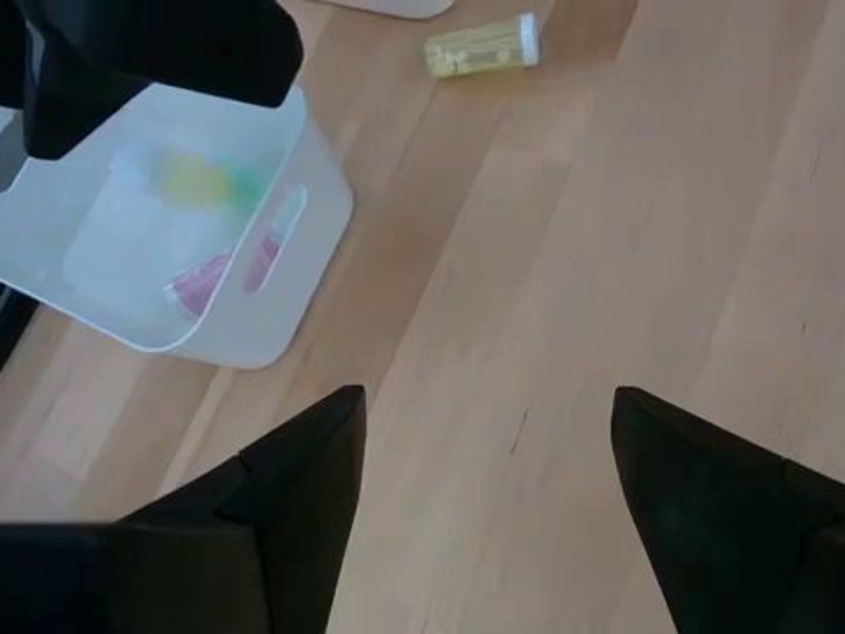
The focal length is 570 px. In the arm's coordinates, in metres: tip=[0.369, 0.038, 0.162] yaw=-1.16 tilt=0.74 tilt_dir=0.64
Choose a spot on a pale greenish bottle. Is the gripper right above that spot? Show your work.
Pale greenish bottle: at (483, 48)
Going straight down, the gripper lands at: (532, 491)
Error right in the picture ≈ -0.011 m
Error up in the picture ≈ 0.243 m
Picture right, in the arm's axes = (cos(yaw), sin(yaw)) = (cos(-1.16), sin(-1.16)) = (0.399, -0.917)
Picture up, in the arm's axes = (-sin(yaw), cos(yaw)) = (0.917, 0.399)
Move = error right × picture right + error up × picture up = -0.011 × (0.399, -0.917) + 0.243 × (0.917, 0.399) = (0.218, 0.107) m
Goal = tip + move = (0.369, 0.038) + (0.218, 0.107) = (0.587, 0.145) m
Distance to move = √(0.218² + 0.107²) = 0.243 m
Lined up (within 0.02 m)? 0.243 ≥ 0.02, so no
